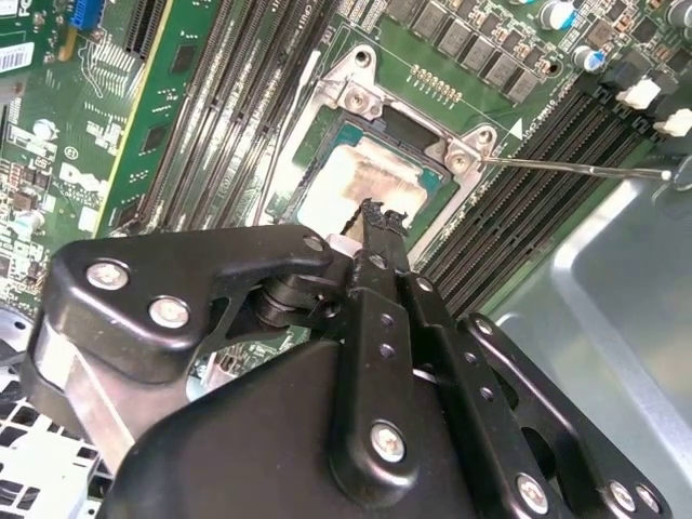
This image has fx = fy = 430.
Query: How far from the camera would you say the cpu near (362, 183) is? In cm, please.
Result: 17.0
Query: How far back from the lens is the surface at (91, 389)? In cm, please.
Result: 6.4
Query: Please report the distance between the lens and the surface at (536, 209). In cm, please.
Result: 18.3
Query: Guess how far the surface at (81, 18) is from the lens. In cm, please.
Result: 13.4
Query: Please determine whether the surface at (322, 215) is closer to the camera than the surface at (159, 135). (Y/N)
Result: N
